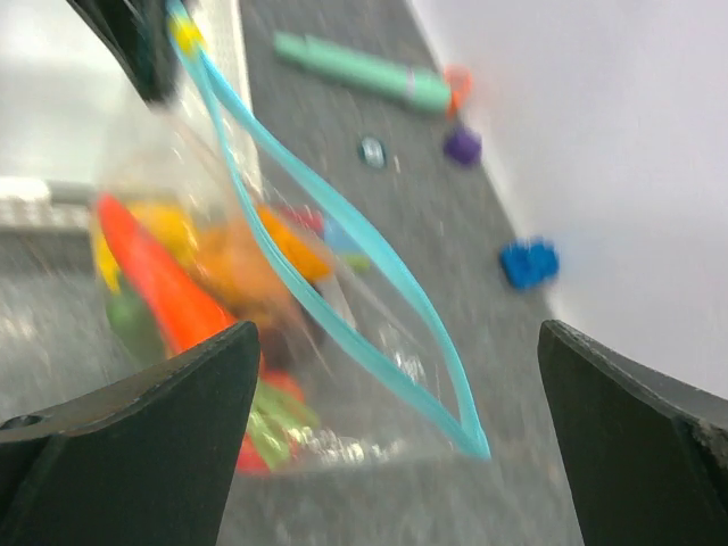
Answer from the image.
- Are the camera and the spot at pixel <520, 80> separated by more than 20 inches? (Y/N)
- Y
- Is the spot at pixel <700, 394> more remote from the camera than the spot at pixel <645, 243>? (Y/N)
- N
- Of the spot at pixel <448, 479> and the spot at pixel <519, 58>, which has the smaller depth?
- The spot at pixel <448, 479>.
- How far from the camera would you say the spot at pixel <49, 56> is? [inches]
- The spot at pixel <49, 56> sits about 18.1 inches away.
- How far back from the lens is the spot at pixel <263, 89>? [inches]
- Depth: 22.1 inches.
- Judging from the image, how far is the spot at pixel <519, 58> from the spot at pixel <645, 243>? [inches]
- 11.7 inches
